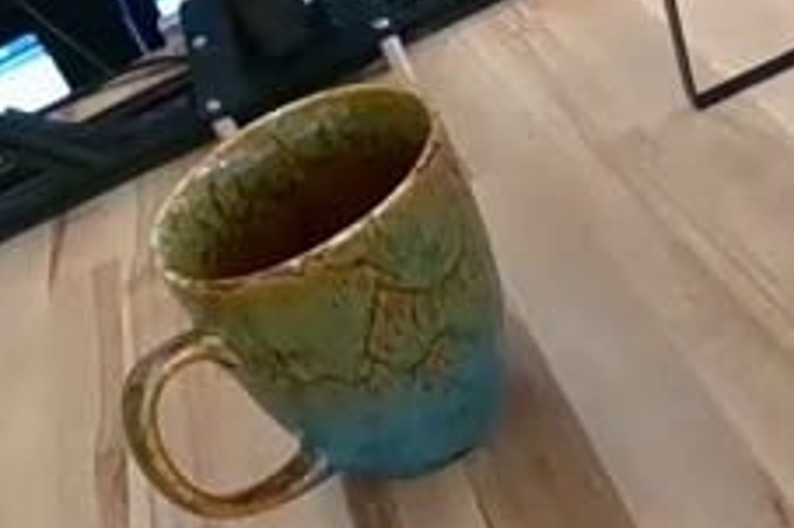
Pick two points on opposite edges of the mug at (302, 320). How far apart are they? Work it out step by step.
True size ≈ 12.5 cm
Endpoints: (256, 122), (338, 469)
Size in pixels = √((338 - 256)² + (469 - 122)²) = 357 px
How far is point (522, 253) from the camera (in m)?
0.483
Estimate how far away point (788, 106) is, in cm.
48.8
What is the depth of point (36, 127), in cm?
66.7
